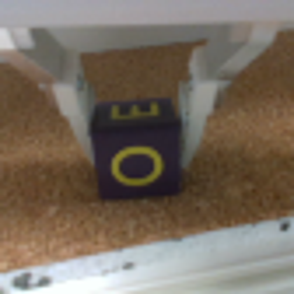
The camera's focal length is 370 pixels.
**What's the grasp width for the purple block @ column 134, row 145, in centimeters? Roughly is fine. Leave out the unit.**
3

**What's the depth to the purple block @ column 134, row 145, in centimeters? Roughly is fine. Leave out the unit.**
16

